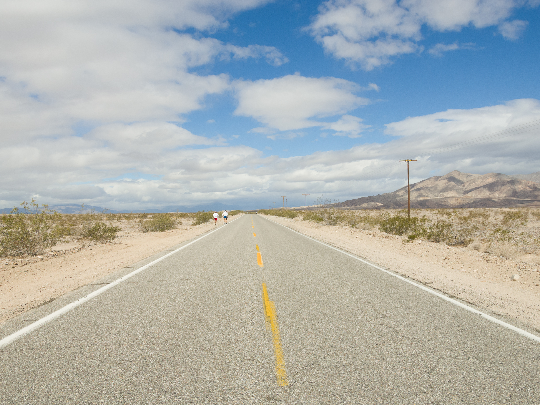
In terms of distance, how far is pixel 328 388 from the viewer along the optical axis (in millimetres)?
2743

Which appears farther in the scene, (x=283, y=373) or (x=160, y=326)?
(x=160, y=326)

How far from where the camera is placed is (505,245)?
36.8ft

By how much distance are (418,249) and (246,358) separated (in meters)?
11.7

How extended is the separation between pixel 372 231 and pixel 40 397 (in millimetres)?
21437

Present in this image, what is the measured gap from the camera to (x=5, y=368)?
297 cm

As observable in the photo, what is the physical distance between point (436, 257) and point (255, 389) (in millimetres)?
10410

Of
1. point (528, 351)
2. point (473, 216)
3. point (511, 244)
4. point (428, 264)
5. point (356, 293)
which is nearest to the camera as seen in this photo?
point (528, 351)

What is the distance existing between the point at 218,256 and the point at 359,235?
1202 centimetres

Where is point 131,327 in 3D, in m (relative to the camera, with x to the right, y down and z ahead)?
(-1.97, 1.78, 4.04)

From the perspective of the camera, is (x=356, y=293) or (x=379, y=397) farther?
(x=356, y=293)

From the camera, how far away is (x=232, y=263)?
8897 millimetres

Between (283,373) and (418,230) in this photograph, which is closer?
(283,373)

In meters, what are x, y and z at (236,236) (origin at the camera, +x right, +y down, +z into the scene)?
(-2.18, 2.17, 18.32)

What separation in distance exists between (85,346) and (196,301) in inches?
78.0

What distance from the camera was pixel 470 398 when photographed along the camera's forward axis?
268cm

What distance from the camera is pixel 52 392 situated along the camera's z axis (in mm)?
2624

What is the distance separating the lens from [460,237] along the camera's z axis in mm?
14867

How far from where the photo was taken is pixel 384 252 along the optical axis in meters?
12.2

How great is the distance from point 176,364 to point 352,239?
50.0 ft

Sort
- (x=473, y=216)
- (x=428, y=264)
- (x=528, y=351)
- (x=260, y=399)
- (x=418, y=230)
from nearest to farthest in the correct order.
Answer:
(x=260, y=399), (x=528, y=351), (x=428, y=264), (x=418, y=230), (x=473, y=216)

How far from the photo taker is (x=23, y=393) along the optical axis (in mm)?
2599

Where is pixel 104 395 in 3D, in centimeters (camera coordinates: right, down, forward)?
(-152, 176, 259)
